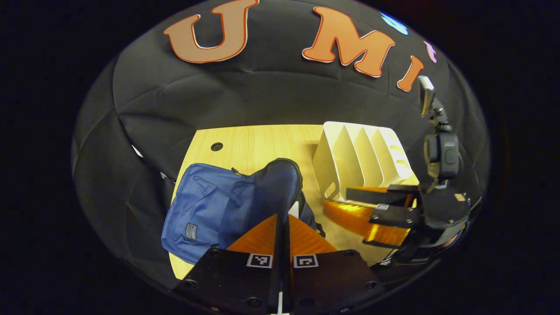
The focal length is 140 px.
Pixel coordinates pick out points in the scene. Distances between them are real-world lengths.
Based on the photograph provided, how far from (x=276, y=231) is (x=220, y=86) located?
55.5 cm

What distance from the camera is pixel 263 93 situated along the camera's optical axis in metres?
0.497

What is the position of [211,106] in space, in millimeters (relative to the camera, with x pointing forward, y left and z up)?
(513, 289, 266)

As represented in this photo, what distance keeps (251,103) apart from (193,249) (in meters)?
0.618

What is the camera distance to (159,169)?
619 mm

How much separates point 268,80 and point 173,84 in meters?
0.374

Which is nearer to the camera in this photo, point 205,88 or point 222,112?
point 205,88

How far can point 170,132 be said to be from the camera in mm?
523

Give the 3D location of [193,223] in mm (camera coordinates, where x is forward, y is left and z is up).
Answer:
(282, 223, -186)

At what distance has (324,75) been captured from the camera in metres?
0.423

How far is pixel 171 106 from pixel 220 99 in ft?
0.750

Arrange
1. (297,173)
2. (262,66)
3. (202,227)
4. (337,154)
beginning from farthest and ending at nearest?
(337,154) > (262,66) > (202,227) > (297,173)

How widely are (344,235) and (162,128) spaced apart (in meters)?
0.894

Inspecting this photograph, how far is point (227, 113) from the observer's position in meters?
0.565

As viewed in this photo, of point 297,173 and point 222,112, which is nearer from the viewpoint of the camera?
point 297,173

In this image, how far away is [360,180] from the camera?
35.7 centimetres

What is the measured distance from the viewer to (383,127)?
1.440 ft

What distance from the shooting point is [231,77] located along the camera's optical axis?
40.4cm

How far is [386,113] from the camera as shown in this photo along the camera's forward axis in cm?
57.8

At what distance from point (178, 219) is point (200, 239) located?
8.3 centimetres

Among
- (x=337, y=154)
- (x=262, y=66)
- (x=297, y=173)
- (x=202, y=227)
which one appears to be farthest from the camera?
(x=337, y=154)

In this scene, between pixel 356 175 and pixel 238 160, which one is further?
pixel 238 160

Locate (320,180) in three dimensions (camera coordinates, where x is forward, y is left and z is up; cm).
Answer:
(47.2, -14.3, -7.6)
